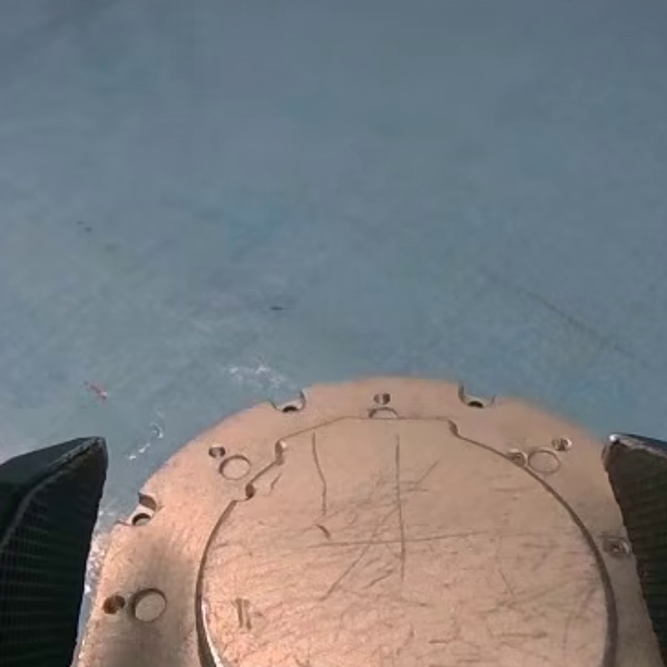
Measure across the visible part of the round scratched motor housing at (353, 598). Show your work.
True size ≈ 7.4 cm
Edge pixels: (96, 598), (638, 598)
Apparent size = 638 - 96 = 542 px
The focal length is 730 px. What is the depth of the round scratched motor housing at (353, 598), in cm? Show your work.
Depth = focal length × true size / apparent size = 730 × 7.4 / 542 = 10.0 cm
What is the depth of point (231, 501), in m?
0.112
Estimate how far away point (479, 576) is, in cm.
9.4
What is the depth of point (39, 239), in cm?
28.7
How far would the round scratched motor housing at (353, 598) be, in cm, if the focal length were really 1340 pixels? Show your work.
Depth = focal length × true size / apparent size = 1340 × 7.4 / 542 = 18.3 cm
